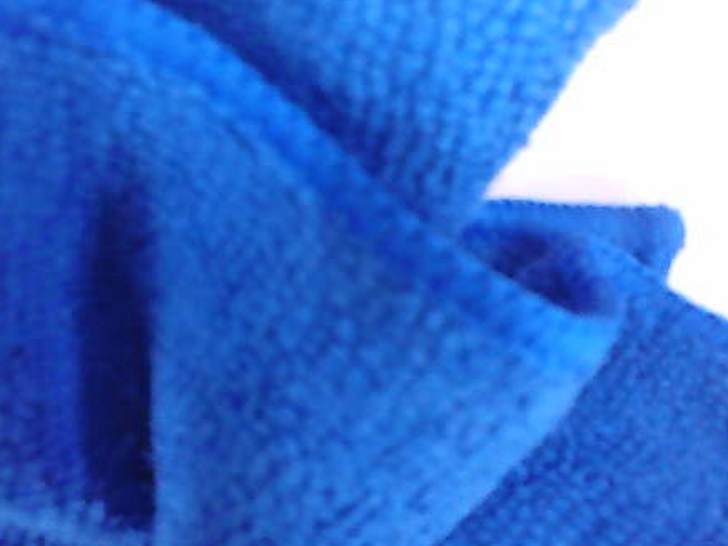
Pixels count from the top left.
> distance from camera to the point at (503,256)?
I'd say 96 mm.
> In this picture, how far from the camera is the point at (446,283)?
It's about 69 mm away.
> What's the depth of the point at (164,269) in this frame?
Depth: 77 mm.
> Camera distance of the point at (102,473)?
That's 84 mm.
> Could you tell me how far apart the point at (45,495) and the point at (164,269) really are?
I get 28 mm.
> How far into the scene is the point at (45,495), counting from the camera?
Estimated at 81 mm.
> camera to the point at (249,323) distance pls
It's 73 mm away.
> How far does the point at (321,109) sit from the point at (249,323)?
Roughly 24 mm.
